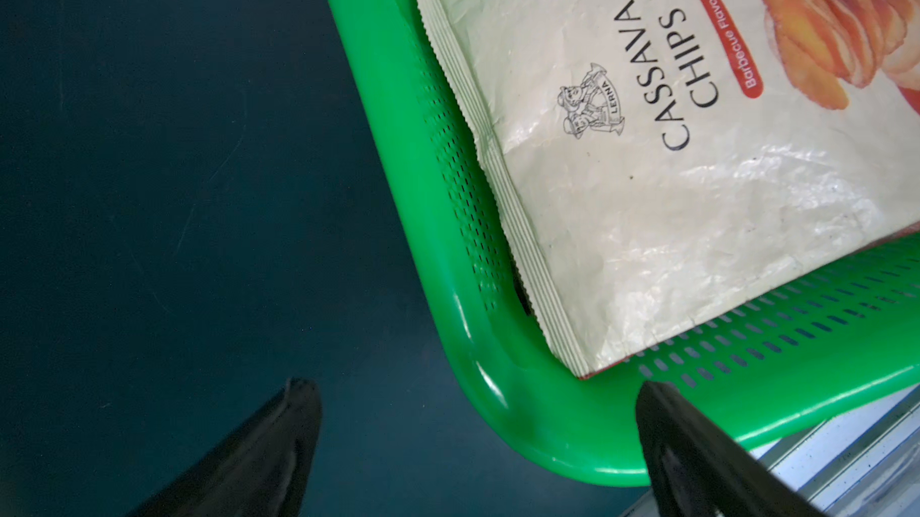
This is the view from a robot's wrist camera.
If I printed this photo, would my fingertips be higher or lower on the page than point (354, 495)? In the photo, the fingertips appear higher than point (354, 495).
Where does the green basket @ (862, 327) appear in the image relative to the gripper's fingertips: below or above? In the image, the green basket @ (862, 327) is above the gripper's fingertips.
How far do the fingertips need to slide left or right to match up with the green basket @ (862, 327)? 145 mm to the right, more or less.
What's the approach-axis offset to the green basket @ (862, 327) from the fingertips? 33 mm from the fingertips.
